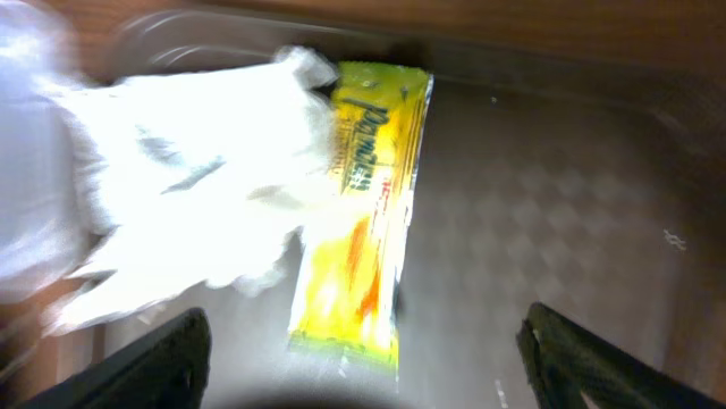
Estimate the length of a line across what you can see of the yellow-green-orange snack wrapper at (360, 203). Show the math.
Real size ≈ 13.6 cm
Edges: (343, 350), (378, 63)
Size in the image = √((378 − 343)² + (350 − 63)²) = 289 px
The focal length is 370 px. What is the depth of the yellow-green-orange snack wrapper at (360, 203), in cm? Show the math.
Depth = focal length × real size ÷ size in the image = 370 × 13.6 ÷ 289 = 17.4 cm
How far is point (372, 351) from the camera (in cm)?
17.5
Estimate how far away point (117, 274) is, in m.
0.18
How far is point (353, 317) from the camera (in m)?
0.17
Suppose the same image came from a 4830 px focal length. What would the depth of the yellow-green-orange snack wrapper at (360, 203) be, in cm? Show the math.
Depth = focal length × real size ÷ size in the image = 4830 × 13.6 ÷ 289 = 227.3 cm
